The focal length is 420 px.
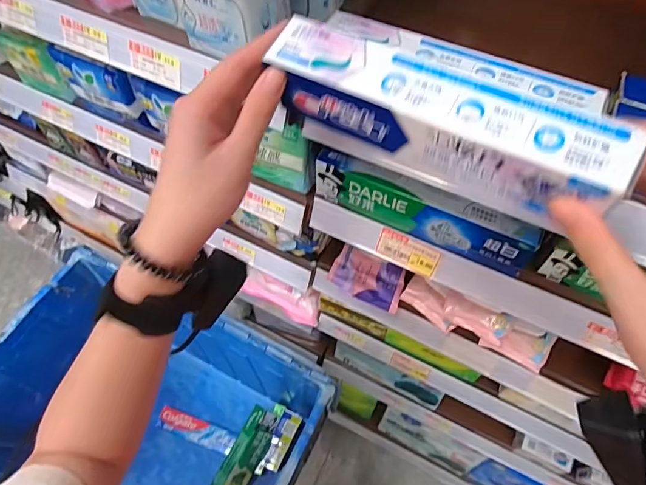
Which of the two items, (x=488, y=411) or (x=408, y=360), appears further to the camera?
(x=488, y=411)

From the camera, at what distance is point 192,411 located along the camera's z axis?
40.23 inches

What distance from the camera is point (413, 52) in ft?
1.03

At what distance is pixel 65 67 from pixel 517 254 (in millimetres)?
593

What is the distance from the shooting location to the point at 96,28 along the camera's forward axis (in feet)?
1.44

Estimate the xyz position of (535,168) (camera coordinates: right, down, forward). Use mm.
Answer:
(109, -38, 212)

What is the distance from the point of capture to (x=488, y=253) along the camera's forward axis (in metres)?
0.43

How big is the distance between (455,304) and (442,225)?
16.1 centimetres

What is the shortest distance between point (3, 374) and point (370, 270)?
2.407ft

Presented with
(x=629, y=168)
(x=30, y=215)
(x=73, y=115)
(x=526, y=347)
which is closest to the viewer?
(x=629, y=168)

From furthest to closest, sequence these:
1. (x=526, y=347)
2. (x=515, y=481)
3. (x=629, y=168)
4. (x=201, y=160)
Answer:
(x=515, y=481) > (x=526, y=347) > (x=201, y=160) > (x=629, y=168)

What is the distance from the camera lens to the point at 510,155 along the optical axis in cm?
21.6

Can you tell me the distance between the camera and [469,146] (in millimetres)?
226

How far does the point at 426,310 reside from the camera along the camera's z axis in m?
0.58

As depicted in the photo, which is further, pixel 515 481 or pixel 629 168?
pixel 515 481

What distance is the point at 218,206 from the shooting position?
26.8cm

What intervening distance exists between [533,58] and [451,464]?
40.15 inches

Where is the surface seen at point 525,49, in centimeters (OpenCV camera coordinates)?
(23.2, -22.0, 47.5)

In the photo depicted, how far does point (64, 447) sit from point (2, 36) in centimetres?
56.3

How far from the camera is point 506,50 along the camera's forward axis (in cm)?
48.4

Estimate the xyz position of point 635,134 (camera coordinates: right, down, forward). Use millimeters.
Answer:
(151, -52, 200)

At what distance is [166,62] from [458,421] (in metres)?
0.89

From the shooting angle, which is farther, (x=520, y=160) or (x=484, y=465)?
(x=484, y=465)
